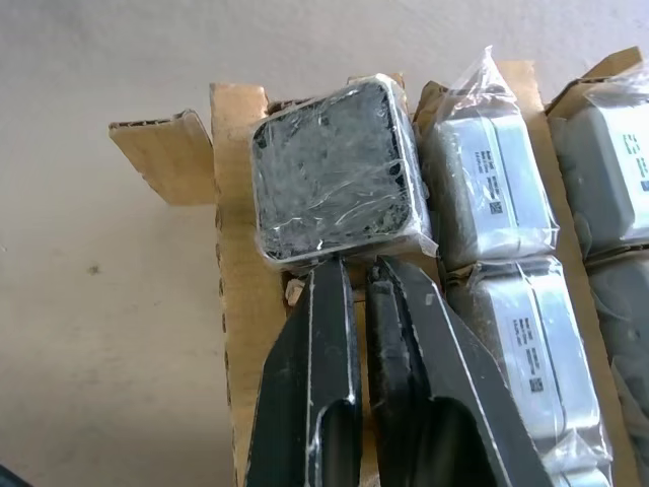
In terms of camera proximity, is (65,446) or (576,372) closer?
(576,372)

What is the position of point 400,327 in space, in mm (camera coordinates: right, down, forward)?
(14, 15, 69)

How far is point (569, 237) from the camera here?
11.7 centimetres

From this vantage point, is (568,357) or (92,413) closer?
(568,357)

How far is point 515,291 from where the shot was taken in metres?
0.10

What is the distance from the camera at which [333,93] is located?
4.07 inches

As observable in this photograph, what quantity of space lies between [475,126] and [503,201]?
0.072ft

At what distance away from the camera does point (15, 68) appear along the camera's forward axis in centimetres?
16.1

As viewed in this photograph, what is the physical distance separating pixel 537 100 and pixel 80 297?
17.2 cm

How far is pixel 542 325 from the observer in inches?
3.83

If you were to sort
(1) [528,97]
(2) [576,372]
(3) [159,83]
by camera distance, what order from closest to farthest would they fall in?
1. (2) [576,372]
2. (1) [528,97]
3. (3) [159,83]

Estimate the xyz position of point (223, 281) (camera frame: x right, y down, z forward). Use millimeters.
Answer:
(-27, 11, 112)

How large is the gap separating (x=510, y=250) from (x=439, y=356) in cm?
5.3

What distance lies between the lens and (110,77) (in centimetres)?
16.1

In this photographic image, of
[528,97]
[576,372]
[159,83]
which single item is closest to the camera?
[576,372]

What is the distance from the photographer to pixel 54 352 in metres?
0.14

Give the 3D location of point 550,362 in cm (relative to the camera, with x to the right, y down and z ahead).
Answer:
(5.5, 2.9, 9.5)

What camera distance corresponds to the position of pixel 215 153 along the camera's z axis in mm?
119

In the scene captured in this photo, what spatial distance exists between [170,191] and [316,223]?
0.220 ft

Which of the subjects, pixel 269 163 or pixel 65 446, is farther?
pixel 65 446

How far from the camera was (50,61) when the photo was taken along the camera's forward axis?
16.2 cm

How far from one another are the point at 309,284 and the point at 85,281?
4.13 inches
